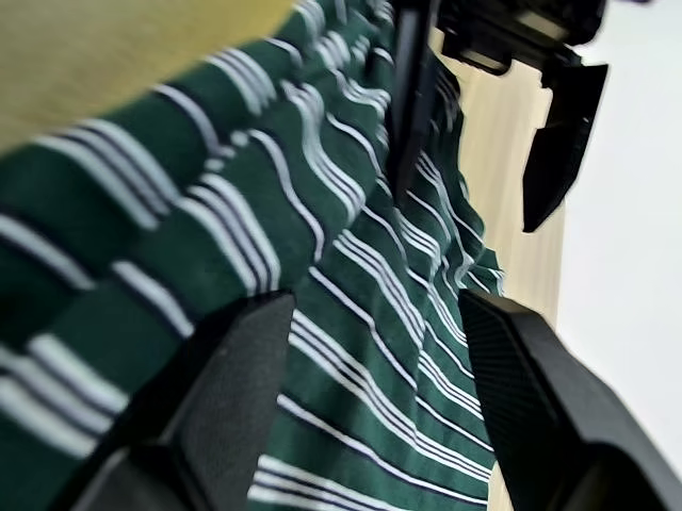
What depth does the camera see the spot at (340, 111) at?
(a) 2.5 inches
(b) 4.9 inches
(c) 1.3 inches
(b)
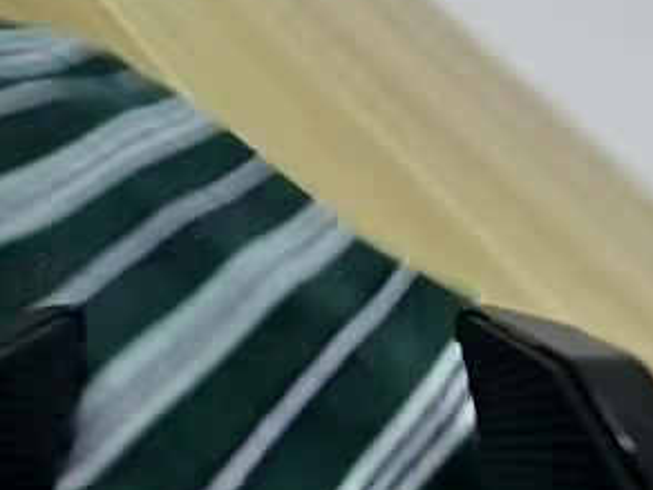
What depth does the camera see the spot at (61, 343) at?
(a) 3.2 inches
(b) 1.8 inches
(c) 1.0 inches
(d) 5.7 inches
(a)
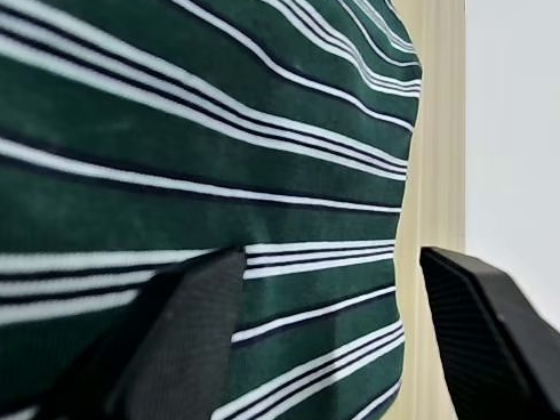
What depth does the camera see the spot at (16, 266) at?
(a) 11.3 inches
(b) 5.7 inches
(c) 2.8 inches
(c)
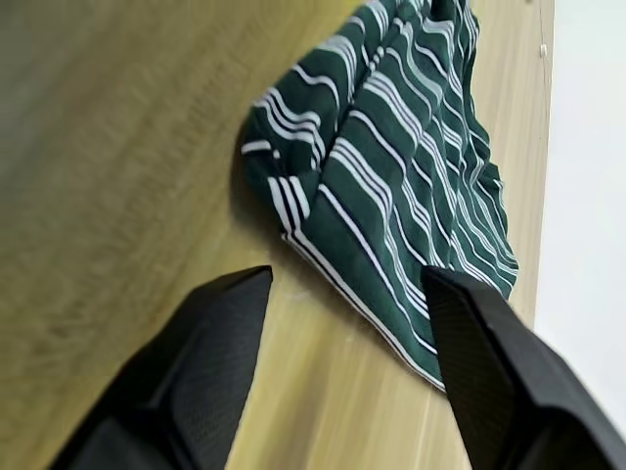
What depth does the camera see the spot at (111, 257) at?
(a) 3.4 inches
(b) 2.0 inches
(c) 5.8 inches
(a)
